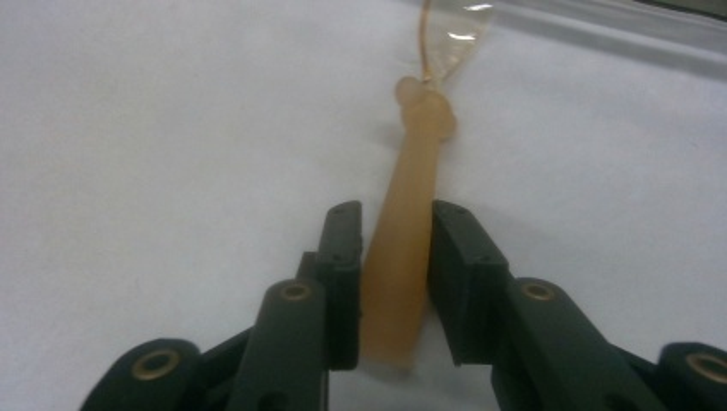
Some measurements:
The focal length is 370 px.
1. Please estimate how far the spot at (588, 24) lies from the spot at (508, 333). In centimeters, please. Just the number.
13.0
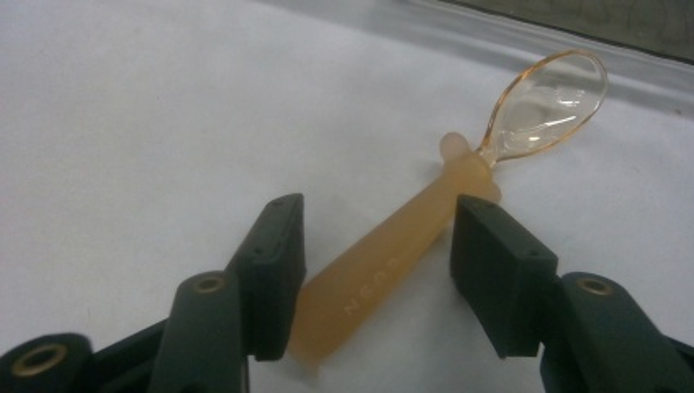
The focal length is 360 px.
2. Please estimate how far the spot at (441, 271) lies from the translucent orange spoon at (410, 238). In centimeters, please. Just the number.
1.4
